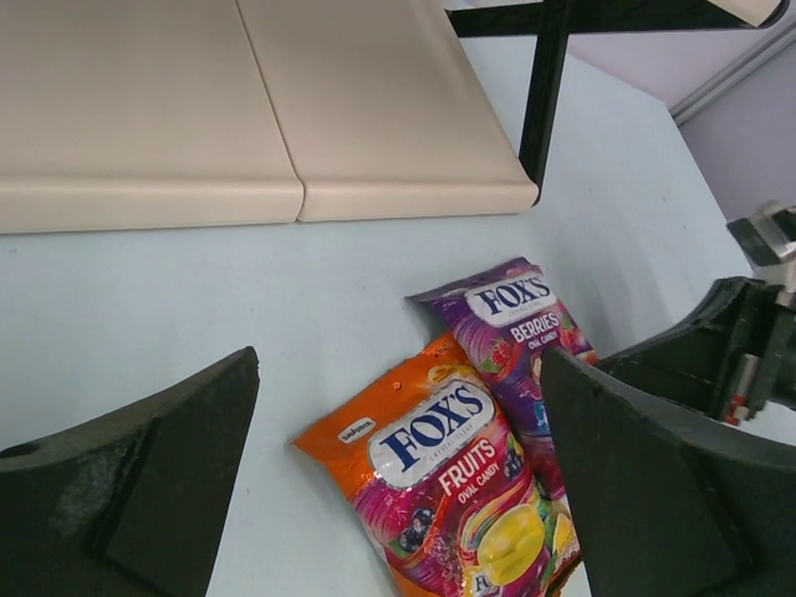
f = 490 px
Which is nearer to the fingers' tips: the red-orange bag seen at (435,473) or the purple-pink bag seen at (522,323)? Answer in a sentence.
Of the red-orange bag seen at (435,473) and the purple-pink bag seen at (522,323), the manipulator's fingertips sit nearer to the red-orange bag.

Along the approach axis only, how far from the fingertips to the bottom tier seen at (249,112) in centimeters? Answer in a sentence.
The axial distance from the jaws to the bottom tier seen at (249,112) is 20.4 cm.

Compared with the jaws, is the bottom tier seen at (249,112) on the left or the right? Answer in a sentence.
The side of the gripper that the bottom tier seen at (249,112) is on is the left.

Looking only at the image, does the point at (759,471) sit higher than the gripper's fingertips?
No.

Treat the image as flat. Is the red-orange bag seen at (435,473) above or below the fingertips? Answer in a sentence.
In the image, the red-orange bag seen at (435,473) is below the fingertips.

